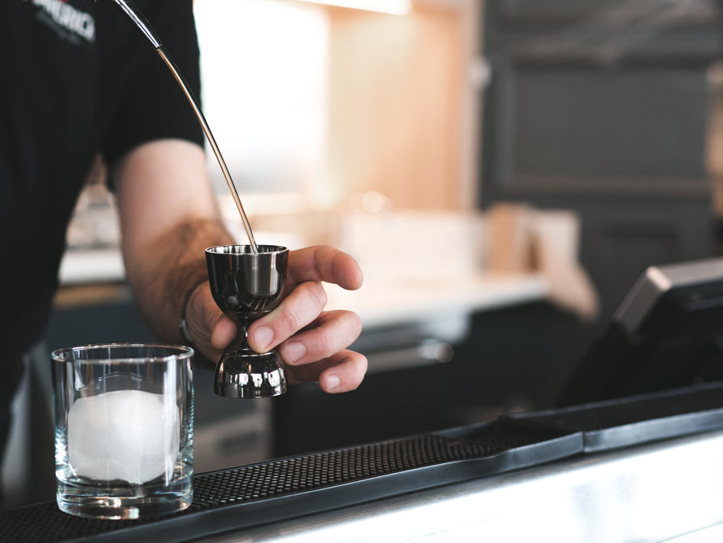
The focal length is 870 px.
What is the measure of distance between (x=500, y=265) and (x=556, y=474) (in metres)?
2.55

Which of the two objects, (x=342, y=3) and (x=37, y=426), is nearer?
(x=37, y=426)

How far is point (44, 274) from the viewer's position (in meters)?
1.09

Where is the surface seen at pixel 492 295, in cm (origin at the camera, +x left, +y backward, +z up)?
(-40, -267, -7)

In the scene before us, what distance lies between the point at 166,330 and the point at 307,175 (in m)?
2.60

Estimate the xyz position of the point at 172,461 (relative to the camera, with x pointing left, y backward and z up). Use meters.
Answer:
(0.10, -0.47, -0.10)

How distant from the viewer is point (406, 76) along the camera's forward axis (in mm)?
3429

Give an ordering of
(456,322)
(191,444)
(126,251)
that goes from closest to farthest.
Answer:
(191,444) < (126,251) < (456,322)

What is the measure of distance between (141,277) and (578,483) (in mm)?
516

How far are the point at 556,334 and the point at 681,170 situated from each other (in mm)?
744

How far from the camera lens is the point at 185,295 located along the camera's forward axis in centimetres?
74

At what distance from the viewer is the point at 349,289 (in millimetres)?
592

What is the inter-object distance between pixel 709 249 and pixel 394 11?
1.42 meters

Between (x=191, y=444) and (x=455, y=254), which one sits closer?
(x=191, y=444)

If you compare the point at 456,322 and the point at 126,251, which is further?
the point at 456,322

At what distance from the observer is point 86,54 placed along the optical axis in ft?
3.35

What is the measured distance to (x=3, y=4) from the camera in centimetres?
98

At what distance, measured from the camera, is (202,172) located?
3.31 feet

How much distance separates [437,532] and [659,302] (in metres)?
0.32

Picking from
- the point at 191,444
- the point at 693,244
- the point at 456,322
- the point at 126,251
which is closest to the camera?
the point at 191,444

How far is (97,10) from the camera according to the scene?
103 centimetres

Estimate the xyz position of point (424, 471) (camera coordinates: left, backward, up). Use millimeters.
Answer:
(-40, -547, -125)

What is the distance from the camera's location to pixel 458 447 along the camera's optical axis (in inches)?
24.0
